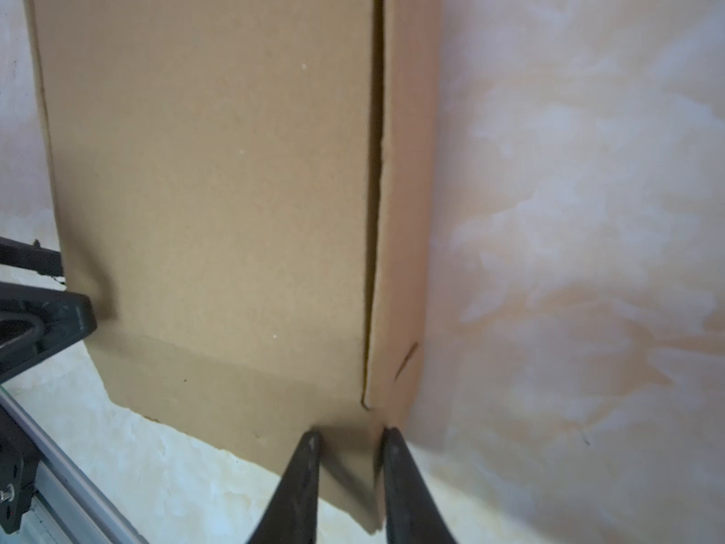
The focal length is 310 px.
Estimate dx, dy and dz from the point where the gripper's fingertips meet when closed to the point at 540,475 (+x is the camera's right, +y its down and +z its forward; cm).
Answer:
(6.7, 1.5, 1.4)

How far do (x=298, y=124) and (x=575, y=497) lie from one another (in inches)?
5.49

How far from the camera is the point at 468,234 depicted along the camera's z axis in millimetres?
119

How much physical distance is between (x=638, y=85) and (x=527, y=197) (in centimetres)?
4.3

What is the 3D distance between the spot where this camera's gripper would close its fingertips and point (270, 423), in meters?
0.027

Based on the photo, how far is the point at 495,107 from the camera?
0.382 feet

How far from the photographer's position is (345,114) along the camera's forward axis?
7.3 cm

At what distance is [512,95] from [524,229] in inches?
1.82

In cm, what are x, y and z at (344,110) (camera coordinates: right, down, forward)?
(-0.5, -3.6, 7.3)

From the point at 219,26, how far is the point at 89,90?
0.062 m

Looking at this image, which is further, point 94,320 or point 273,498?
point 94,320

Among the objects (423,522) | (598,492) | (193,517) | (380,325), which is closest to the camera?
(423,522)

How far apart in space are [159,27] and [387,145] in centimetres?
8.3

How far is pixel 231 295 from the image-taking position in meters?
0.094

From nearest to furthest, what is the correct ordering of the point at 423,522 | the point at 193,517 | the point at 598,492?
1. the point at 423,522
2. the point at 598,492
3. the point at 193,517

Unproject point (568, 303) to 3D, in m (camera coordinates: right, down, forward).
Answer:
(0.070, 0.010, 0.107)

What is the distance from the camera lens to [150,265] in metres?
0.107

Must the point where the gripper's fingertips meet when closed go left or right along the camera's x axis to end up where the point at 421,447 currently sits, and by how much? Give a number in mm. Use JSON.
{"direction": "right", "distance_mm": 29}

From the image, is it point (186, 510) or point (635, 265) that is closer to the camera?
point (635, 265)

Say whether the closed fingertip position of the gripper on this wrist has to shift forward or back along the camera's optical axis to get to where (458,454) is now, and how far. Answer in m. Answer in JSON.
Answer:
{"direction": "forward", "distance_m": 0.025}

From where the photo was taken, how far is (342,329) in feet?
0.269

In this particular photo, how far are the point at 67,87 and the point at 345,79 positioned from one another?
0.377 feet

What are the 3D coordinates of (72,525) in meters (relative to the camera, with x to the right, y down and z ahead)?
(-0.223, 0.182, 0.221)

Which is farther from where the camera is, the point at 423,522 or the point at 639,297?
the point at 639,297

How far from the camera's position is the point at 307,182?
0.259ft

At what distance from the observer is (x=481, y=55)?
0.390ft

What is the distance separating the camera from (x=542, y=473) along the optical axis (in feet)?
0.355
